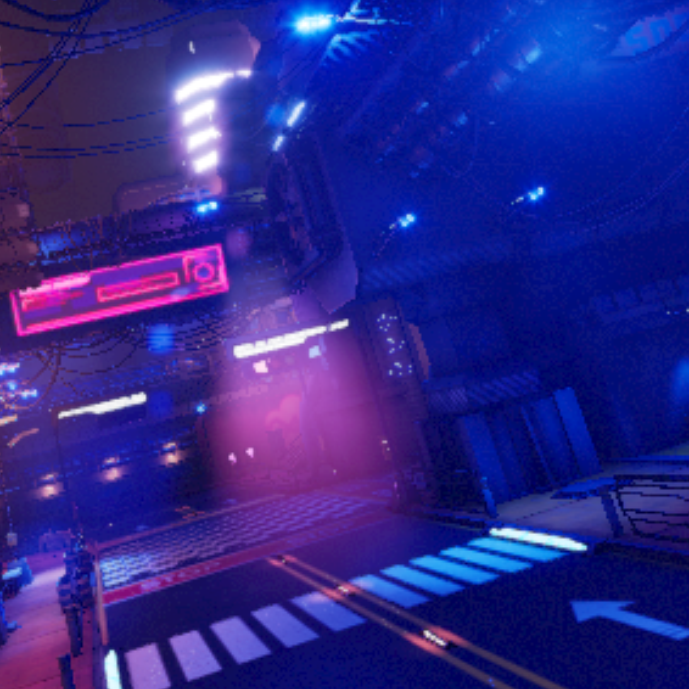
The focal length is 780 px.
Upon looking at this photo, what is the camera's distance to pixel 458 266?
27093mm

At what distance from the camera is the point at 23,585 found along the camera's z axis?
33012 millimetres

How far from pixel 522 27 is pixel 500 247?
34.4 ft

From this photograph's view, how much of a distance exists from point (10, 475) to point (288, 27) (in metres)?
44.8

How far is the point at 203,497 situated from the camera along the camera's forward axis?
56.1m

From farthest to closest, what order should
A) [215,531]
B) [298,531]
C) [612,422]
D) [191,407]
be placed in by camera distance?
[191,407] → [215,531] → [298,531] → [612,422]

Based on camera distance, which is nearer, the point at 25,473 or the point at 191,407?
the point at 25,473

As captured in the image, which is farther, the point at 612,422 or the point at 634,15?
the point at 612,422

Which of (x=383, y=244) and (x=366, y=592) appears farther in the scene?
(x=383, y=244)

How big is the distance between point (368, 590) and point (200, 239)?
27.7m

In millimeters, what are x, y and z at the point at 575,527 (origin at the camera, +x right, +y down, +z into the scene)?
(5279, 4090, 20594)

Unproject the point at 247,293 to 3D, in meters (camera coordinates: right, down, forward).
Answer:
(-5.81, -3.14, 45.19)

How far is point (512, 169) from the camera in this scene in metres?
29.3

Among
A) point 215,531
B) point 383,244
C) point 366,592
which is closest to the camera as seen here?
point 366,592

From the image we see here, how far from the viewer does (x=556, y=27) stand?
57.8 feet

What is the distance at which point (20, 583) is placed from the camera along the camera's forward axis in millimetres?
33075

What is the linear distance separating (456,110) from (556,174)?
8225 mm

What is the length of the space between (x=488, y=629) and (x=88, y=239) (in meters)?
28.6

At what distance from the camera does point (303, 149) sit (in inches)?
1022

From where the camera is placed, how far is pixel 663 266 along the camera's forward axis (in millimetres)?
29520

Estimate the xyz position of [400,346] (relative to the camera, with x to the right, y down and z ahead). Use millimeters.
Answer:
(2983, -186, 47158)

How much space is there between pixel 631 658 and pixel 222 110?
41.7 metres

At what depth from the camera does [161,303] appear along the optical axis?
43364mm
